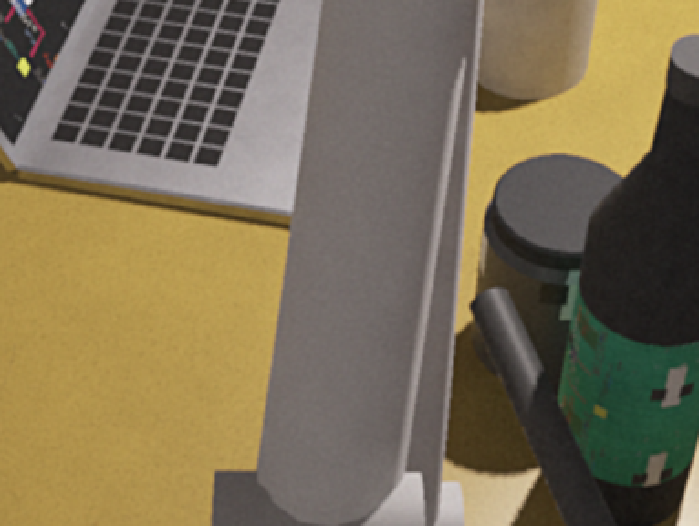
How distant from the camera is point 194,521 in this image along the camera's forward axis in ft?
3.334

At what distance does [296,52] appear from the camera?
1.269 m

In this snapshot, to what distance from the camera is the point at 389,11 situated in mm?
551

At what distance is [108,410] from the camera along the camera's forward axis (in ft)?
3.499

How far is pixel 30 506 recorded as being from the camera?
101.9 centimetres

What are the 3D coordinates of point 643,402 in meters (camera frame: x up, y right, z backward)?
(-0.069, 0.146, -0.944)

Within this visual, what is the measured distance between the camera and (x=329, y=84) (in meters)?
0.562

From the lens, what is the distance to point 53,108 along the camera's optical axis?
1223 mm

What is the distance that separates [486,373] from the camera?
3.592 feet
